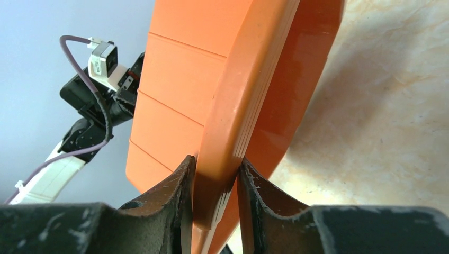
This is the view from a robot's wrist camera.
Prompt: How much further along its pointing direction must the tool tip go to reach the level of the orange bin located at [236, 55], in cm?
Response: Still 0.7 cm.

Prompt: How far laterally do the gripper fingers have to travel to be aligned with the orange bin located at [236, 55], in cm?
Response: Best guess: 0.9 cm right.

